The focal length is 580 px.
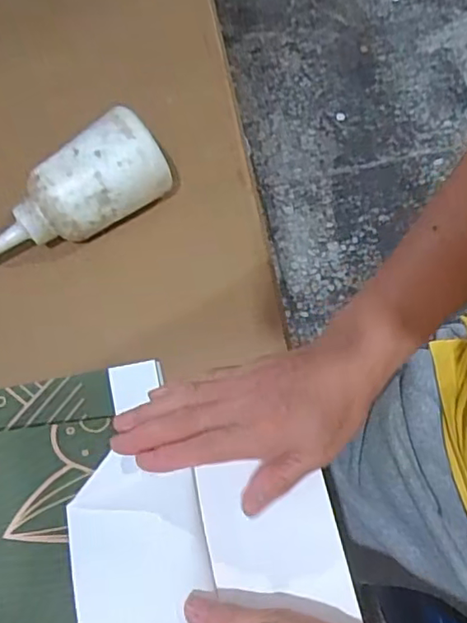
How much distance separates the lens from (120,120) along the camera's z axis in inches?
18.06

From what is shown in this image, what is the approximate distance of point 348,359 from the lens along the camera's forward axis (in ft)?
1.135

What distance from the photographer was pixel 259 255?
18.45 inches

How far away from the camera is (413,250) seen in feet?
1.182

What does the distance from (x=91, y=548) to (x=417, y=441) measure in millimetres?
251

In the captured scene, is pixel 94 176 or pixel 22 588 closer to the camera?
pixel 22 588

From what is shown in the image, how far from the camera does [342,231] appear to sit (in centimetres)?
133.0

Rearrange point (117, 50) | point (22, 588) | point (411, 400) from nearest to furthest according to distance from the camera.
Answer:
point (22, 588), point (411, 400), point (117, 50)

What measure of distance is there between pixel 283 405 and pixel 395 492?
0.165m

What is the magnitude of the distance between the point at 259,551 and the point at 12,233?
28.8 centimetres

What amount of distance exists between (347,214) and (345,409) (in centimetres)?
106.3

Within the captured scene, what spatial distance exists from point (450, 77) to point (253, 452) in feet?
4.757

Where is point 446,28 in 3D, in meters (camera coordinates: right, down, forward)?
(0.554, -0.684, 1.612)

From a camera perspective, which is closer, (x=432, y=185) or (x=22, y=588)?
(x=22, y=588)

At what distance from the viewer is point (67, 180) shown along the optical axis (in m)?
0.449

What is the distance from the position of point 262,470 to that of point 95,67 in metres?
0.428

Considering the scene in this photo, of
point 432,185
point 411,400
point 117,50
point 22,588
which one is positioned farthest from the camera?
point 432,185

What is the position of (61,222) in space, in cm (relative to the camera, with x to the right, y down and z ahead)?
(-11.8, -5.4, 45.7)

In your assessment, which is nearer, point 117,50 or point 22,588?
point 22,588

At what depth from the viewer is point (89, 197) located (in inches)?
17.82

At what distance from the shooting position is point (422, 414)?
1.426 feet

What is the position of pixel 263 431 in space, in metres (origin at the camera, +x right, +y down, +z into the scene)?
(0.019, 0.074, 0.342)

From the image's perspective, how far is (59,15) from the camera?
2.015ft
